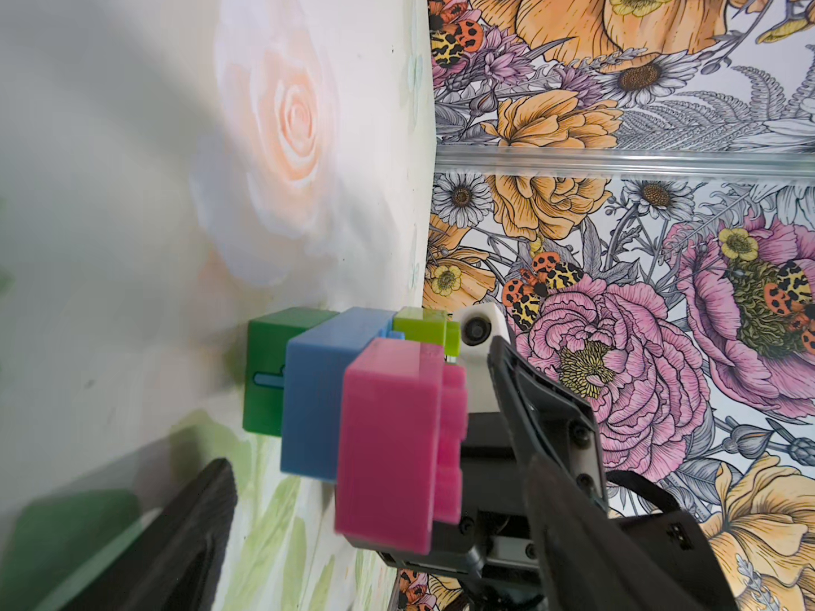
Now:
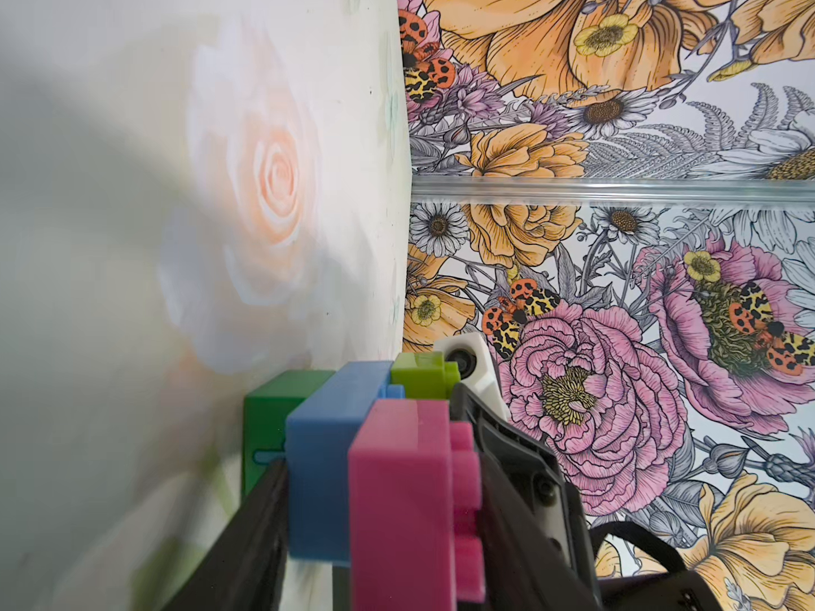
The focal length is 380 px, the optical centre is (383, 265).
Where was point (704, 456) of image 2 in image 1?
[725, 435]
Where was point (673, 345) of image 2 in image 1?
[700, 324]
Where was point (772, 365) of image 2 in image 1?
[807, 348]
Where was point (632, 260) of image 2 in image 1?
[663, 236]
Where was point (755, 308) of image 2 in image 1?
[793, 289]
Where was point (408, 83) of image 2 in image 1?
[434, 47]
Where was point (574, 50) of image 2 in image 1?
[610, 9]
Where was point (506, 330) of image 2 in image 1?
[526, 303]
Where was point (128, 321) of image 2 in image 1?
[166, 217]
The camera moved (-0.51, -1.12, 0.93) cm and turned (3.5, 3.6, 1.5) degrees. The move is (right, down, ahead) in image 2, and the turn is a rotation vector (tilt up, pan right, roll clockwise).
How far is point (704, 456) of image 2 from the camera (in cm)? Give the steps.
Match in image 1: (725, 435)
Lens distortion: small, but non-square pixels can throw off triangulation
Estimated depth ≈ 62.3 cm
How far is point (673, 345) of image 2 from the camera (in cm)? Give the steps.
Match in image 1: (700, 324)
Lens distortion: small
Without the rotation = (700, 324) rotated by (-3.5, -3.6, -1.5) degrees = (666, 337)
Parallax in y = 337 − 345 = -8 px, too small to triangulate
Estimated depth ≈ 68.1 cm
